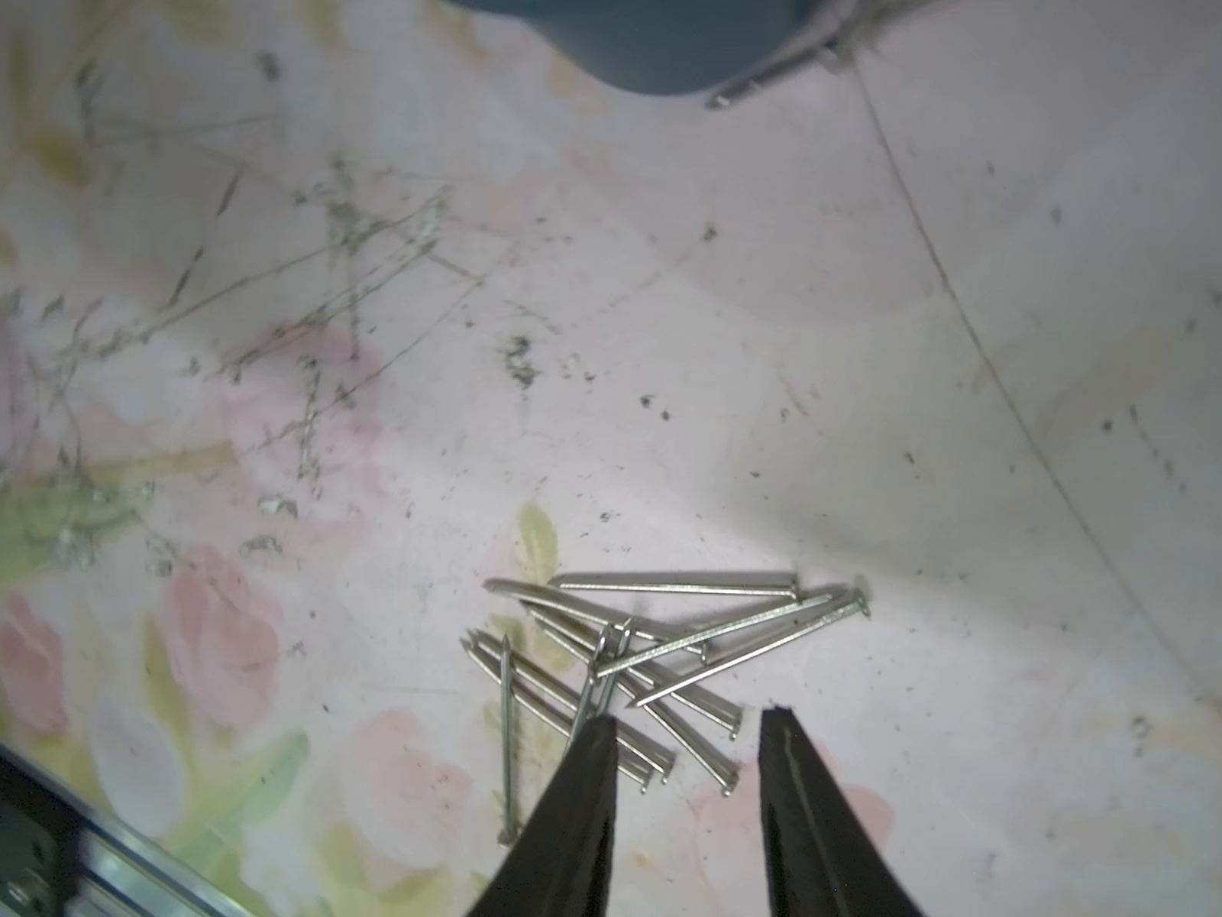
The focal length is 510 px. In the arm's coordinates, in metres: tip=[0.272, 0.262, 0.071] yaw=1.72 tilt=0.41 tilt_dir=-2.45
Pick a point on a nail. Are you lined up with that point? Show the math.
Nail: pixel (851, 603)
Spot straight below the gripper: (726, 620)
Error right in the image ≈ 0.033 m
Error up in the image ≈ 0.008 m
Image right, in the arm's axes = (cos(yaw), sin(yaw)) = (cos(1.72), sin(1.72)) = (-0.149, 0.989)
Image up, in the arm's axes = (-sin(yaw), cos(yaw)) = (-0.989, -0.149)
Move = error right · image right + error up · image up = 0.033 · (-0.149, 0.989) + 0.008 · (-0.989, -0.149) = (-0.013, 0.031) m
Goal = tip + move = (0.272, 0.262) + (-0.013, 0.031) = (0.259, 0.293) m
Distance to move = √((-0.013)² + 0.031²) = 0.034 m
Lined up (within 0.02 m)? 0.034 ≥ 0.02, so no
